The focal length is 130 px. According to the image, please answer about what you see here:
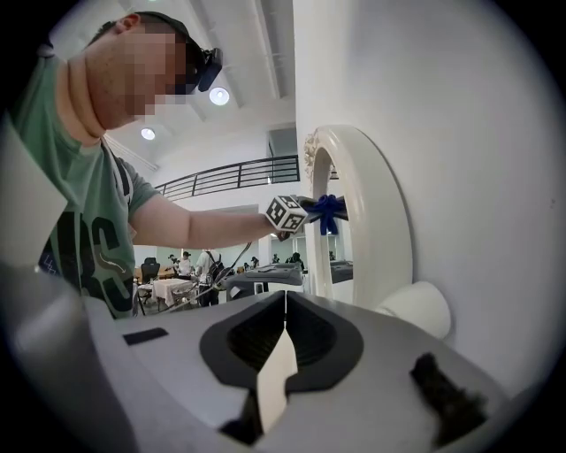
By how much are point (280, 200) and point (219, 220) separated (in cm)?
18.1

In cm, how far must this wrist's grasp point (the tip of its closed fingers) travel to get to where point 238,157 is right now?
402.6

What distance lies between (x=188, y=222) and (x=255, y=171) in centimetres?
327.9

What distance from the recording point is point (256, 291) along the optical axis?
38.29 inches

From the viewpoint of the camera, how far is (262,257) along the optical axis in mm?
2740

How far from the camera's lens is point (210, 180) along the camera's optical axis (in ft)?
11.060

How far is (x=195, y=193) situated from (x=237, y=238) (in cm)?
400.5

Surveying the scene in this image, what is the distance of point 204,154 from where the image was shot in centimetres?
346.7

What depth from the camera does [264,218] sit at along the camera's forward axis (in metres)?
0.384

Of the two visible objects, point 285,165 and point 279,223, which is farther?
point 285,165

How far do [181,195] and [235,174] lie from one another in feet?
6.203

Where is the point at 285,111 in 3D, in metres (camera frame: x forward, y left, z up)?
(3.249, -0.041, 3.401)

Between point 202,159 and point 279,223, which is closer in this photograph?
point 279,223

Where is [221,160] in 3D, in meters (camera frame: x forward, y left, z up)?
(3.407, 1.782, 1.897)

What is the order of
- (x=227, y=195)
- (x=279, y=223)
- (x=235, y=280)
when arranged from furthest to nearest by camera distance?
(x=227, y=195) → (x=235, y=280) → (x=279, y=223)

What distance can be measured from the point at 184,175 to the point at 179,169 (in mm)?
407

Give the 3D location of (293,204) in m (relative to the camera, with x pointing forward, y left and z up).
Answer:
(0.332, -0.023, 0.055)

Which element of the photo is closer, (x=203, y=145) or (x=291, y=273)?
(x=291, y=273)

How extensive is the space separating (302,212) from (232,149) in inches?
159.88

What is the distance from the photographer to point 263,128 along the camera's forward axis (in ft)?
10.963

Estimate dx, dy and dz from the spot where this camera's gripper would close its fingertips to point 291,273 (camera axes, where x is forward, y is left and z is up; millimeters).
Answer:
(1012, -72, -354)

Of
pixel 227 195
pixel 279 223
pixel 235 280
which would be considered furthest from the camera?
pixel 227 195

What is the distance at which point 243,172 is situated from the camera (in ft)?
10.773

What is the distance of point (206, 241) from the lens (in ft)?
1.149

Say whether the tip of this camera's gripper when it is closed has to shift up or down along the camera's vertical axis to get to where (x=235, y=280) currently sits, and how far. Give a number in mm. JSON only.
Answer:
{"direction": "down", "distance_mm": 392}

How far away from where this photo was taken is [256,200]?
2.978m
